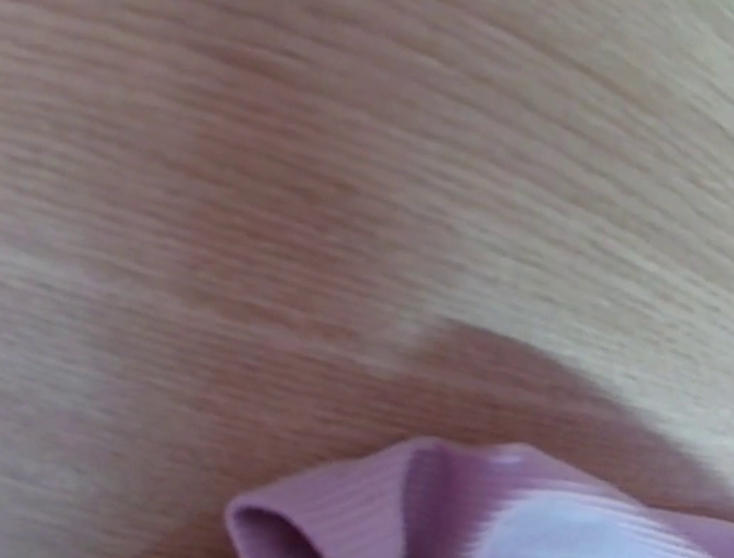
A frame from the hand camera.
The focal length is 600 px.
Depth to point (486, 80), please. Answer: 84 mm
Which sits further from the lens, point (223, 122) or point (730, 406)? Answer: Point (730, 406)
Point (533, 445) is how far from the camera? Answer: 106 mm
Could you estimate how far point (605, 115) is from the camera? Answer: 89 mm
